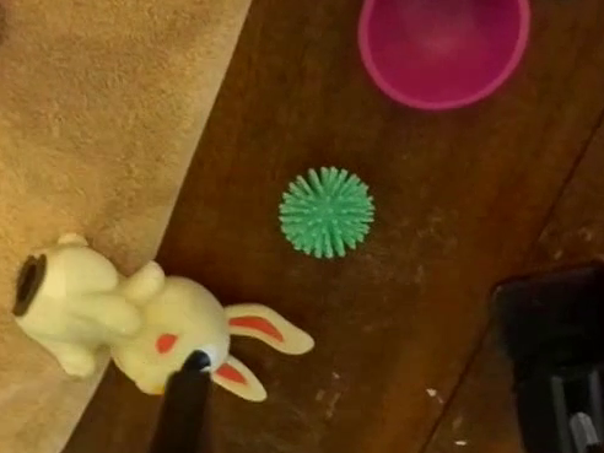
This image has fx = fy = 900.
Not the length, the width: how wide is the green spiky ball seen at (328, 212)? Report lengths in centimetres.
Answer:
around 4.0 centimetres
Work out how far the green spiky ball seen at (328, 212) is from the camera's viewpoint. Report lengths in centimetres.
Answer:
around 36.8 centimetres
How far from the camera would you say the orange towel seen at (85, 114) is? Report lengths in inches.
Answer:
around 14.6 inches
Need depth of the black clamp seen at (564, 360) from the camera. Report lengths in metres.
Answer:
around 0.379 metres
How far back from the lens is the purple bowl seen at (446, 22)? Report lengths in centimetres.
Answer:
around 34.0 centimetres
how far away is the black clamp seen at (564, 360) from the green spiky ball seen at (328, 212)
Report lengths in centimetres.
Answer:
around 11.7 centimetres
